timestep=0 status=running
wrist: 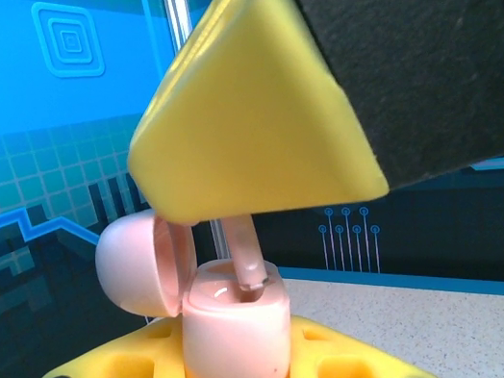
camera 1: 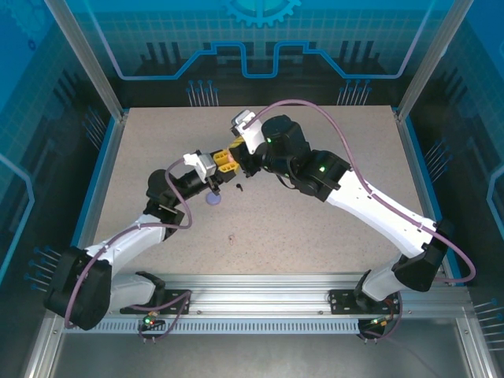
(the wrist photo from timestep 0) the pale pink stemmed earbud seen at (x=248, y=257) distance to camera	7 centimetres.
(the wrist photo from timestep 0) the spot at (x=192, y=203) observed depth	6 centimetres.
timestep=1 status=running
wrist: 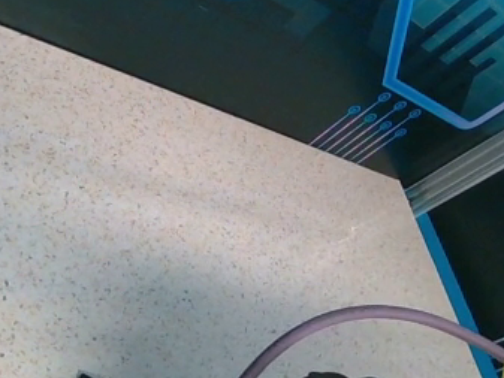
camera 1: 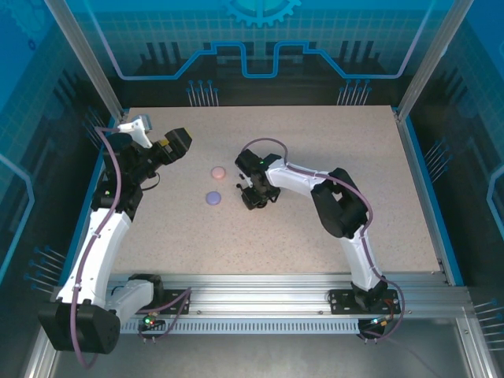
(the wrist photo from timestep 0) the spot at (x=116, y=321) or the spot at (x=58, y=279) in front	The spot at (x=58, y=279).
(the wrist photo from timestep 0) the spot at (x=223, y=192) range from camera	6 centimetres.
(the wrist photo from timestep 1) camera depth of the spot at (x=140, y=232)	54 centimetres.
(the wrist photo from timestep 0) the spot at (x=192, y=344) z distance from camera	6 centimetres.
